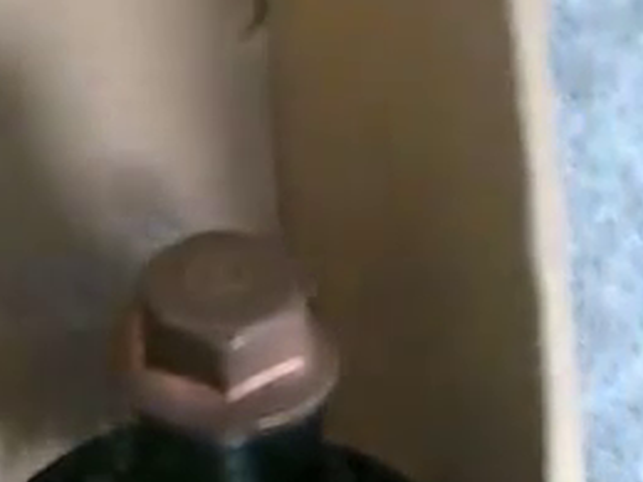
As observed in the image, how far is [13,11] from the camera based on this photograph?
14.1 centimetres

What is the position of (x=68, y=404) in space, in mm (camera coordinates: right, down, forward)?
(-33, 21, 143)

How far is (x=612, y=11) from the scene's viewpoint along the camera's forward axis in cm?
18.9

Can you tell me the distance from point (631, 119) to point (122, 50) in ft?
0.294

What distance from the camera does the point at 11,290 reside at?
5.50 inches

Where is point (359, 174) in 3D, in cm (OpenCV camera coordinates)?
(0.5, -0.9, 14.2)

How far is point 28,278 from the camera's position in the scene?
141 mm

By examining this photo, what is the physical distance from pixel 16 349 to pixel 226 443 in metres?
0.056

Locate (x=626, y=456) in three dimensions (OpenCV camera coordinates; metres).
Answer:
(0.051, 0.036, 0.187)

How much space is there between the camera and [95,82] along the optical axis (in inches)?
5.75

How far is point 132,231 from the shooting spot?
148 millimetres

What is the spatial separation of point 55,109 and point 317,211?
0.122 ft

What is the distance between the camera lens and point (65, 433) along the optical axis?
0.142 metres

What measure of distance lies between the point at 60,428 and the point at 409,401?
4.5 centimetres

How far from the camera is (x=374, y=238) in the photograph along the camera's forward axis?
0.141 m

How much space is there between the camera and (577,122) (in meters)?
0.183
